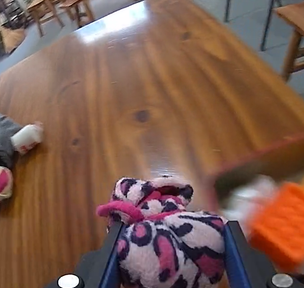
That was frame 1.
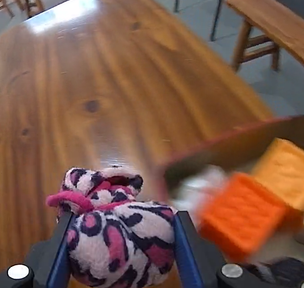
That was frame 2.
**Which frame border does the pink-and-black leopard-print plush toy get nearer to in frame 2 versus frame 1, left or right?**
left

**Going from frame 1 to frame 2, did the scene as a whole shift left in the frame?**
yes

